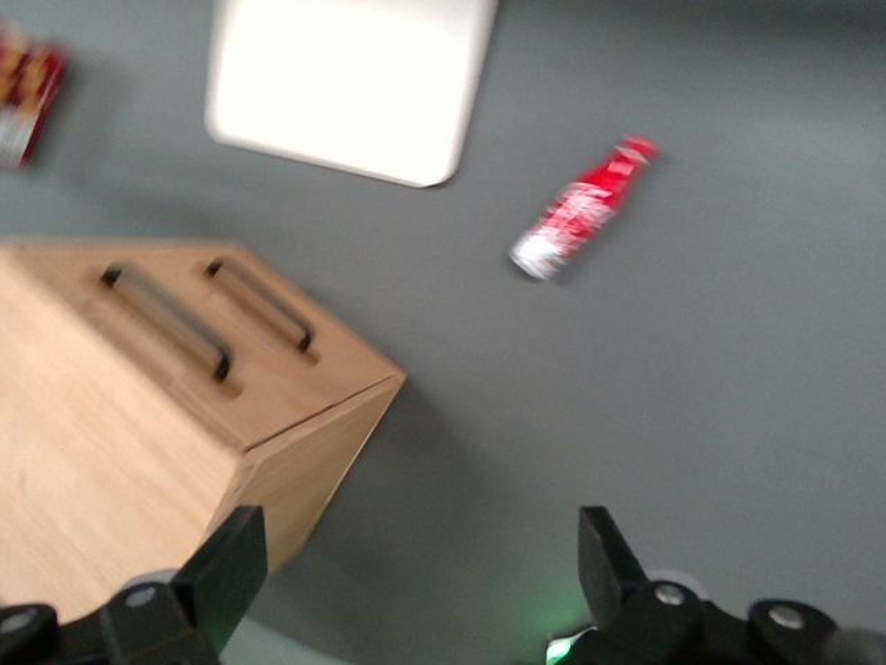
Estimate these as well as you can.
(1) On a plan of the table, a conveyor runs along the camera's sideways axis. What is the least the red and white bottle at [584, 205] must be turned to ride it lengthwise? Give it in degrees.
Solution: 49
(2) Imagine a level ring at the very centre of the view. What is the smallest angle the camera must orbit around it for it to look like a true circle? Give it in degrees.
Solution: 22
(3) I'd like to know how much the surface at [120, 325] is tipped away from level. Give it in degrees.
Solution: 89
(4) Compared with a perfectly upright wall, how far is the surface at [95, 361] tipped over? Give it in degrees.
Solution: 87
